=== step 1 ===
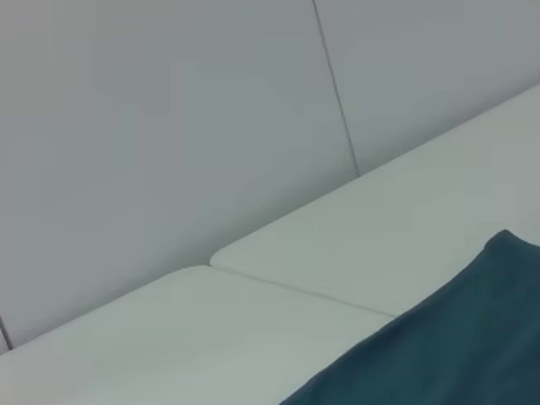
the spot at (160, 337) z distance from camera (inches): 30
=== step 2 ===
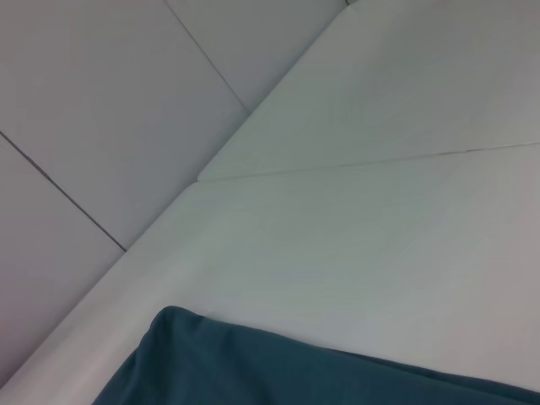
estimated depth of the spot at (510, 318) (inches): 13
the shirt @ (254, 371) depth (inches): 18
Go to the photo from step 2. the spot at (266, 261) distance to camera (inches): 23
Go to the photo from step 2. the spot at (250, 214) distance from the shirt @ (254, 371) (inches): 11
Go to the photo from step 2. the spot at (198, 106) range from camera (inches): 40
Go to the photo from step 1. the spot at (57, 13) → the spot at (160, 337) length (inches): 11
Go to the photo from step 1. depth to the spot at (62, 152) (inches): 33
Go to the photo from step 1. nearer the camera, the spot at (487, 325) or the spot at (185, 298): spot at (487, 325)
